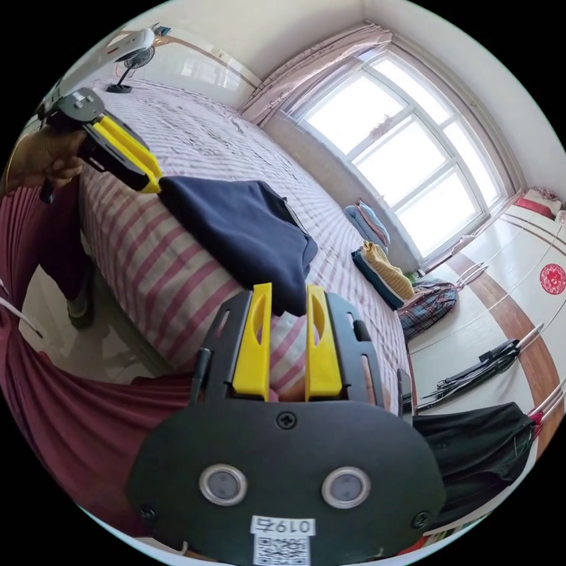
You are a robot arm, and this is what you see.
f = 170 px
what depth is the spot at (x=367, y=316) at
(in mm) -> 495 millimetres
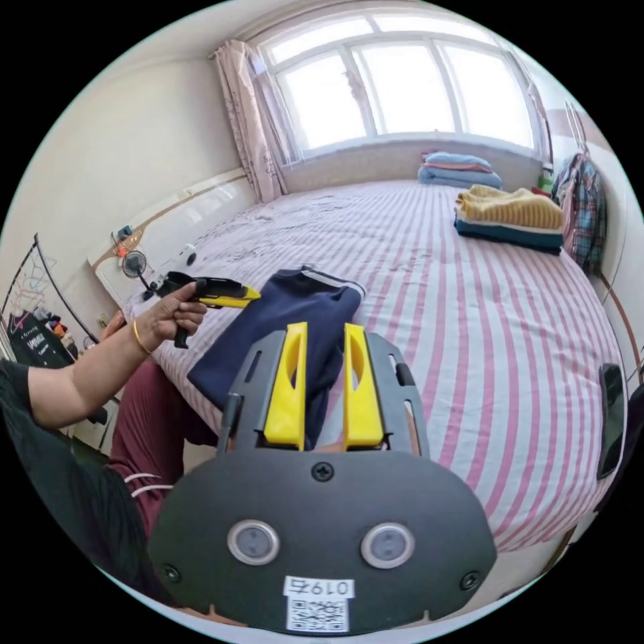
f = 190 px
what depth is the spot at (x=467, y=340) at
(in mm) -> 230 millimetres
